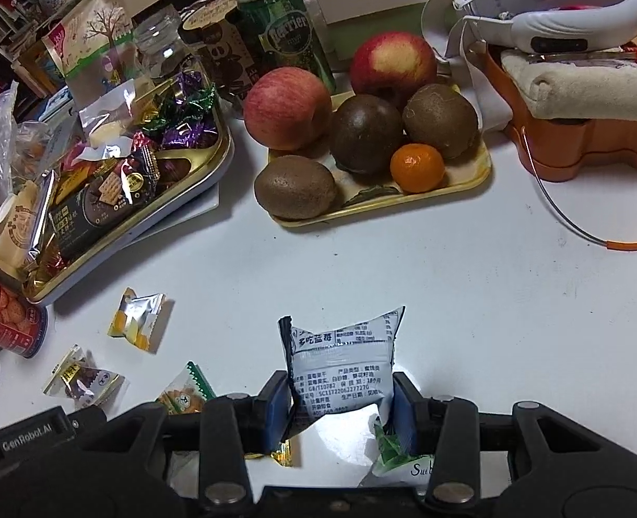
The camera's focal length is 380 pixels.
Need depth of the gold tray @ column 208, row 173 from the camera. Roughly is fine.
From the look of it, the gold tray @ column 208, row 173 is 32 cm from the camera.

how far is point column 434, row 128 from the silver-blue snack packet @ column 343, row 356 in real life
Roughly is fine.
As the crow flies, the silver-blue snack packet @ column 343, row 356 to point column 434, row 128 is 21 cm.

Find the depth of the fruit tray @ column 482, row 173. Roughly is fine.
The range from the camera to the fruit tray @ column 482, row 173 is 28 cm.

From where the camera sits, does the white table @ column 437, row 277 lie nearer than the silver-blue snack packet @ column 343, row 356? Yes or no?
No

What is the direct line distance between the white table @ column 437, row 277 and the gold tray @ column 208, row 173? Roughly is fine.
A string stretched from the white table @ column 437, row 277 to the gold tray @ column 208, row 173 would measure 21 cm.

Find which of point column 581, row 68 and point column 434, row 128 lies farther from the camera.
Checking point column 581, row 68 against point column 434, row 128, the farther from the camera turns out to be point column 434, row 128.

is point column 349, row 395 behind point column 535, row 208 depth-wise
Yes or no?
No

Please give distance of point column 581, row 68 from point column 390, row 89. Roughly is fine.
The straight-line distance between point column 581, row 68 and point column 390, row 89 is 15 cm.

